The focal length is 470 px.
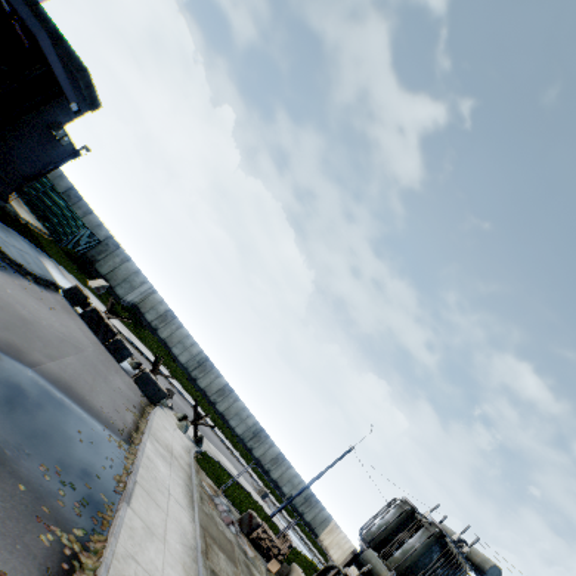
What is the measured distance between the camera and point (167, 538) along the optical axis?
11.3 meters

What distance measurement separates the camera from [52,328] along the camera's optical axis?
1752 centimetres

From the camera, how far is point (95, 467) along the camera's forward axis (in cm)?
1130

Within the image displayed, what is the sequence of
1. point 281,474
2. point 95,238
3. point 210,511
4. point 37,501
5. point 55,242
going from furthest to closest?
point 281,474, point 95,238, point 55,242, point 210,511, point 37,501

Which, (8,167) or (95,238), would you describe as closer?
(8,167)

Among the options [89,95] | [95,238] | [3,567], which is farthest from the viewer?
[95,238]

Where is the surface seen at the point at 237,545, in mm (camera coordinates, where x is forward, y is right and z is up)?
(17221, -1958, -9995)

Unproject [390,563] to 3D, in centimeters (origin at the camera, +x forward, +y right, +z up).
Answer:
(1708, 403, -1090)

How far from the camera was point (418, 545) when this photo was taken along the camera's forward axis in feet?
55.1

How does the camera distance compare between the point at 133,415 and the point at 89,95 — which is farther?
the point at 89,95

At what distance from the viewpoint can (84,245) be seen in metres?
41.0

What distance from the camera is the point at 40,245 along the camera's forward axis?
91.2ft

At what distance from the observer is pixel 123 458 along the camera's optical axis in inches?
538

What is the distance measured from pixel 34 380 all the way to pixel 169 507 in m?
5.09

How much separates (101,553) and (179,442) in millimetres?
14306

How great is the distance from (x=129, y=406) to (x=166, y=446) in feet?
7.26

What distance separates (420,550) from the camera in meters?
17.0

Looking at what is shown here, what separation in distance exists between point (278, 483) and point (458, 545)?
41753mm

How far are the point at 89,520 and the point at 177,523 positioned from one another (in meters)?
4.53

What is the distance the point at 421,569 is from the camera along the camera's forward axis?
1683 cm

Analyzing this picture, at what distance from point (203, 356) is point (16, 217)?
101ft

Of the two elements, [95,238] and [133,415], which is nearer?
[133,415]

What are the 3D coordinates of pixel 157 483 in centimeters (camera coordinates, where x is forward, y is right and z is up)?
(1402, -395, -603)
